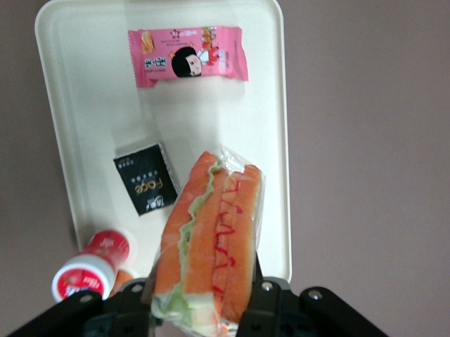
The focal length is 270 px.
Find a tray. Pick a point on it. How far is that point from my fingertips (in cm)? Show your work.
Where the fingertips would meet: at (211, 261), depth ≈ 15.5 cm
Tray: at (105, 119), depth ≈ 31.3 cm
Ahead = object depth - fingertip depth = 31.3 - 15.5 = 15.8 cm
Right of the fingertips ≈ -13.2 cm
Down from the fingertips ≈ -11.1 cm
Total distance = sqrt(ahead^2 + right^2 + down^2) = sqrt(15.8^2 + (-13.2)^2 + (-11.1)^2) = 23.4 cm
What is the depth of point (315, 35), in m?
0.314
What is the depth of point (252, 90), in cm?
31.9
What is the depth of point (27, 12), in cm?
28.8
